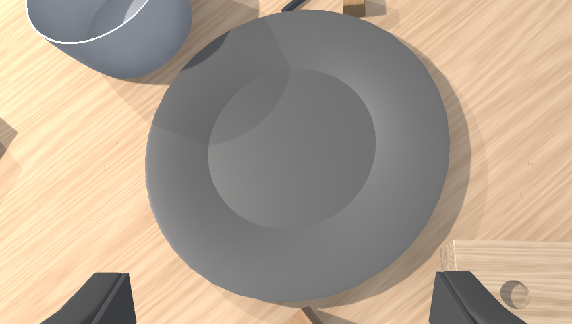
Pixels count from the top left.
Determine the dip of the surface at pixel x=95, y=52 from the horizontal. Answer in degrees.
88 degrees.
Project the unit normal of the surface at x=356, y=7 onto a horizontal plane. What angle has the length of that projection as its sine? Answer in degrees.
89 degrees.
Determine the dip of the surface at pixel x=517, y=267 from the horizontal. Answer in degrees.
0 degrees.
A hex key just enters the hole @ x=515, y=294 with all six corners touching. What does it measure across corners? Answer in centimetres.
1.5 centimetres.
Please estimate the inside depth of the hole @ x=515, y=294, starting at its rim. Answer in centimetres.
0.6 centimetres.
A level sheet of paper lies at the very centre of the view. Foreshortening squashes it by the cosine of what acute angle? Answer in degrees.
22 degrees.
